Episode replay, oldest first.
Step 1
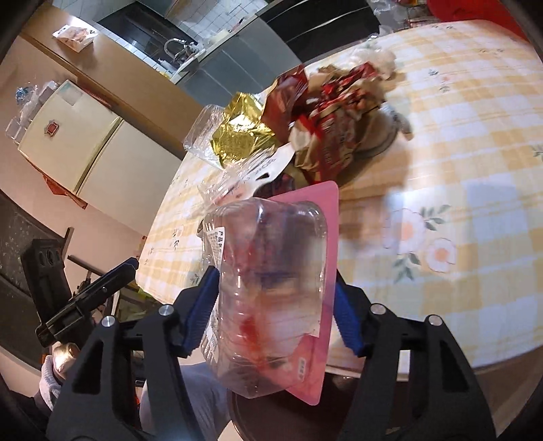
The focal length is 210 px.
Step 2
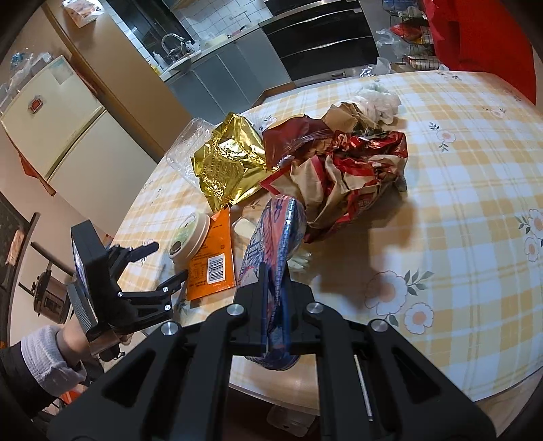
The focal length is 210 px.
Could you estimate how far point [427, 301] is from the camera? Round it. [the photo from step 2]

Approximately 13 cm.

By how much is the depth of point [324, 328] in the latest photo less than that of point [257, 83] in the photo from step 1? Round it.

156 cm.

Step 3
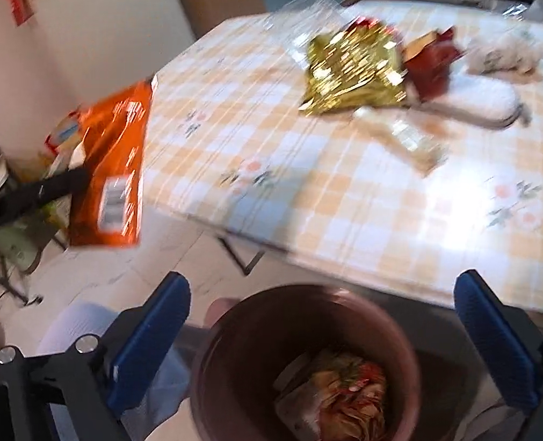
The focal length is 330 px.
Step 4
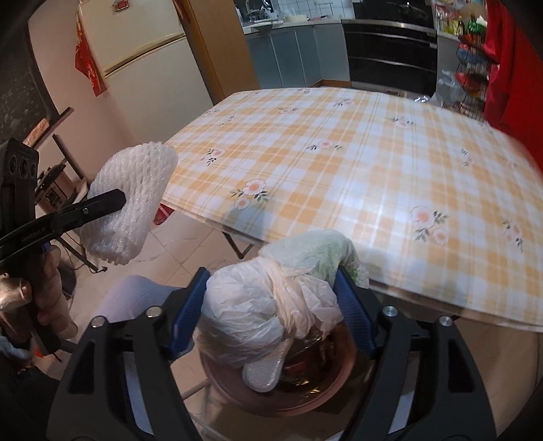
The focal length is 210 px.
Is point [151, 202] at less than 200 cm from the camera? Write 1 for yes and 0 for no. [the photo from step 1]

1

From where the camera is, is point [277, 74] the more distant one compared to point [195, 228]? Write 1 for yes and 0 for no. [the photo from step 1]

1

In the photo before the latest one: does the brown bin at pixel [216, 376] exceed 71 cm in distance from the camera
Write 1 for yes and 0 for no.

0

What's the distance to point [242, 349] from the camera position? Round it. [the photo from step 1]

Approximately 9 cm.

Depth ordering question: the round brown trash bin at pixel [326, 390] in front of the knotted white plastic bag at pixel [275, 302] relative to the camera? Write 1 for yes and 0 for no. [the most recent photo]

0

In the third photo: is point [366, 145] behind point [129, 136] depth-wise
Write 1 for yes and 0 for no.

1

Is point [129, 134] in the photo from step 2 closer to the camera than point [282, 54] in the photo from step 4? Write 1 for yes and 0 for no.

1

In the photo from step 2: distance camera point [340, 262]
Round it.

Approximately 19 cm.

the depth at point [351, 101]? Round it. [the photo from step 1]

Approximately 15 cm.

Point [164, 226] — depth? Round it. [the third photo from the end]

Approximately 39 cm.

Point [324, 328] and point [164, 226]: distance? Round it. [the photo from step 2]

Approximately 40 cm.

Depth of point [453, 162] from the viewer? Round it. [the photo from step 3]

Approximately 29 cm.

